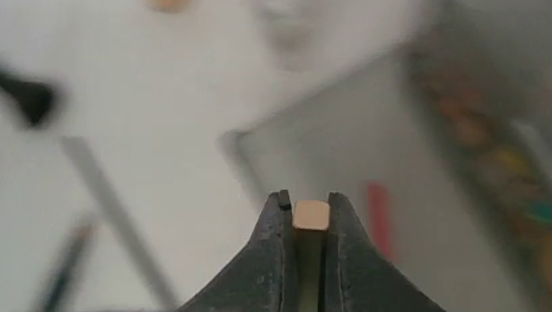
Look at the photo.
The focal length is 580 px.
Is the spot at pixel (18, 256) out past 1m from the camera? (yes/no)

No

distance from the spot at pixel (128, 229) to the spot at pixel (551, 307)?

Approx. 0.292m

From where the camera is, is the spot at pixel (128, 229) the more distant one compared to the spot at pixel (551, 307)? (yes/no)

Yes

please estimate depth for the spot at pixel (449, 222)

Approx. 0.400m

How far away does the spot at pixel (170, 268) sit from the point where this was shot?

Approx. 0.418m

At what distance from the camera does the spot at pixel (243, 234) appear?

Approx. 0.417m

Please report the distance between the lens and the spot at pixel (7, 162).

Approx. 0.452m

